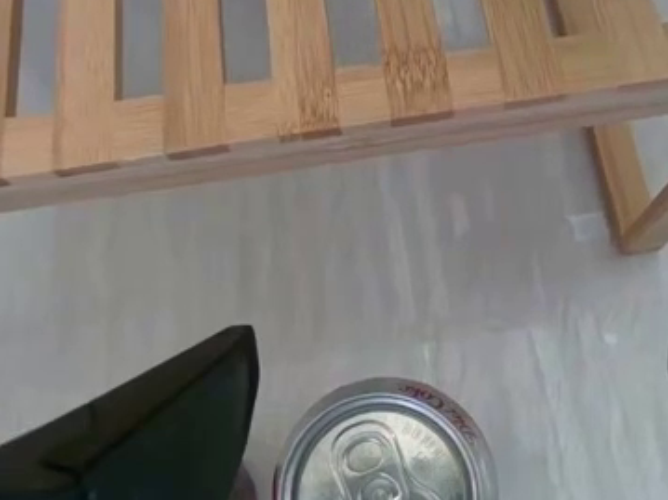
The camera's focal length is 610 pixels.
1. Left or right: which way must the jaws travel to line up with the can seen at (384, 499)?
Left.
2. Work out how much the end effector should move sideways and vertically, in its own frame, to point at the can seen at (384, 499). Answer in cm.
Left by 1.6 cm / down by 5.9 cm.
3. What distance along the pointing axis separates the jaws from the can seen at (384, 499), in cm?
2.9 cm.
